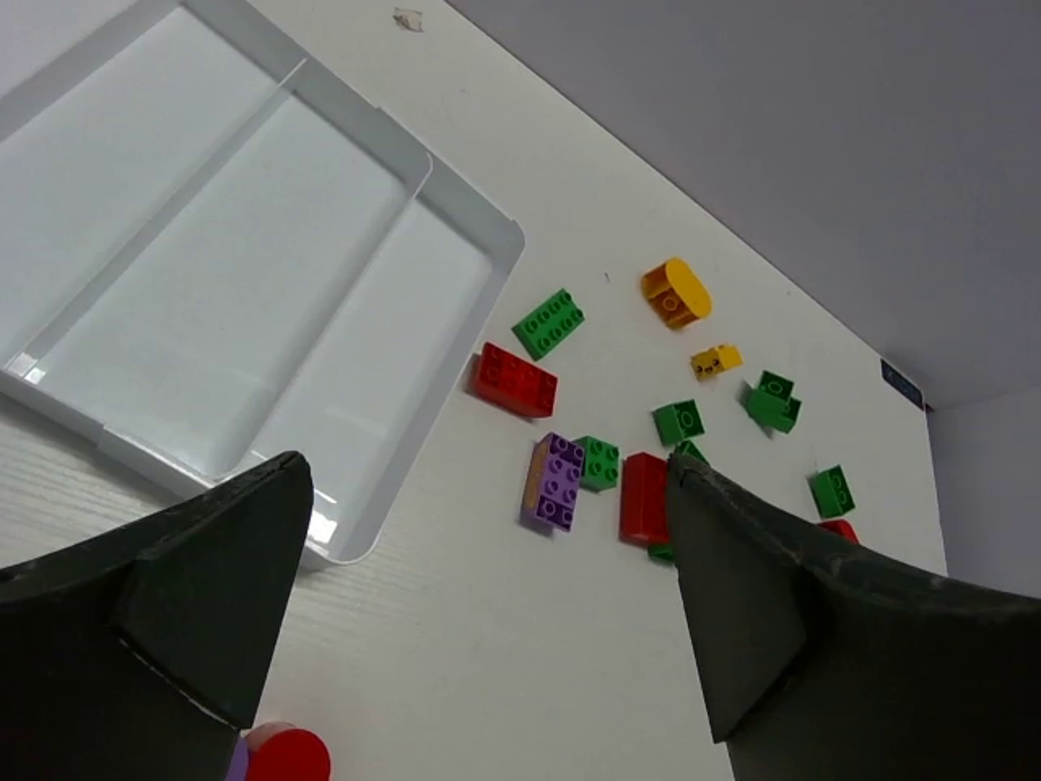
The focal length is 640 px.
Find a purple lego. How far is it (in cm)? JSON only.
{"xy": [550, 492], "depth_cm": 43.1}
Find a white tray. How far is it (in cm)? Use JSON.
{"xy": [248, 269], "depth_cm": 37.3}
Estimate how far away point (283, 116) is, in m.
0.417
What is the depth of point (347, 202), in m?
0.425
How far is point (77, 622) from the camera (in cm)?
7.0
